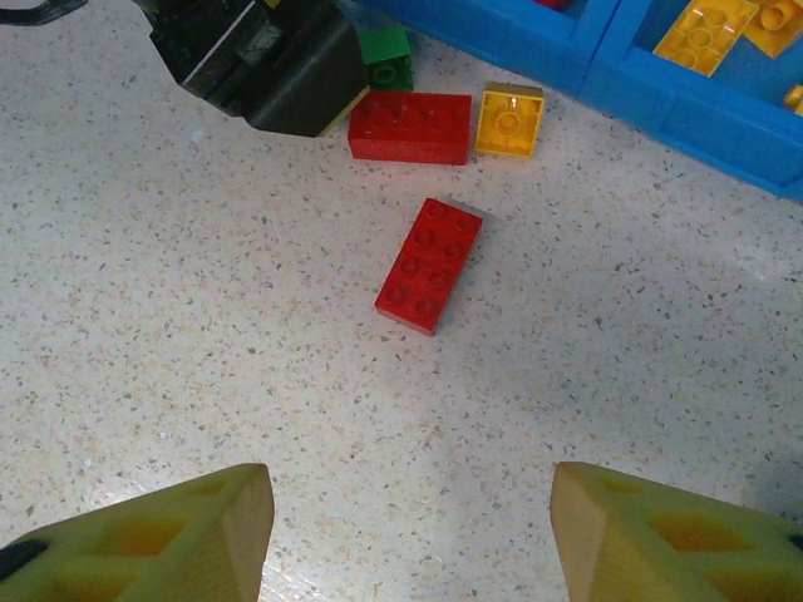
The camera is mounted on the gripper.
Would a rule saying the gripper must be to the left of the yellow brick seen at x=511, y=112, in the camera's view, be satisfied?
Yes

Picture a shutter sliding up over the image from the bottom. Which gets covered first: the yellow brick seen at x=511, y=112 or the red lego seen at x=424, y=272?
The red lego

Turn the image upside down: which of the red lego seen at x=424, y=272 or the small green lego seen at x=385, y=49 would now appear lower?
The small green lego

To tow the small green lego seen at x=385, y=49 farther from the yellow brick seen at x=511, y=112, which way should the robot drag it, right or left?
Left

